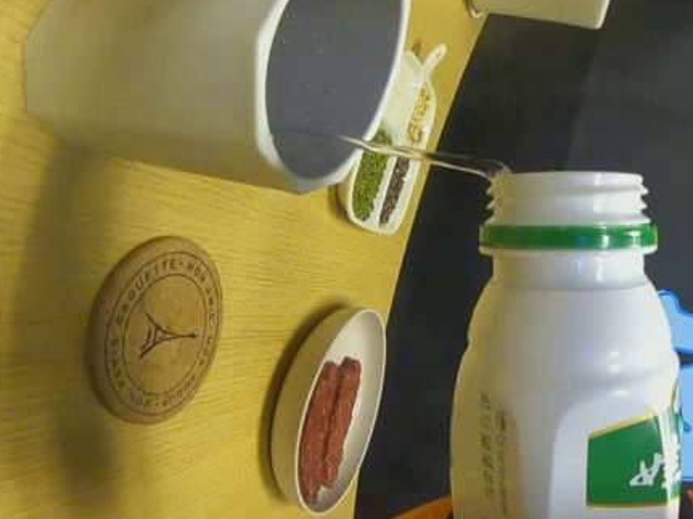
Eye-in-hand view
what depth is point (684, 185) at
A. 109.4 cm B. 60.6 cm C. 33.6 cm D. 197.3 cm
B.
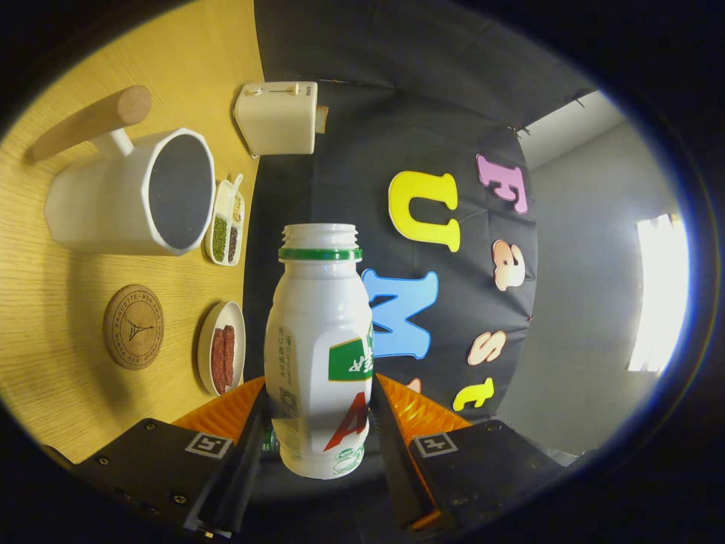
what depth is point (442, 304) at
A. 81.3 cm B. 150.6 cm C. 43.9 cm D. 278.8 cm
A.
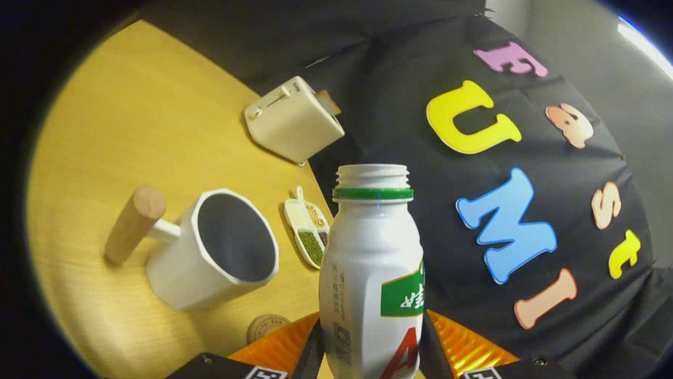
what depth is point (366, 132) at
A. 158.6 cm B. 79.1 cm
B.
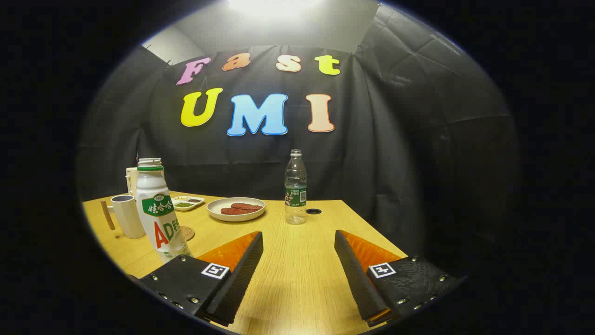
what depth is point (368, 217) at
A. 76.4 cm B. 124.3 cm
A.
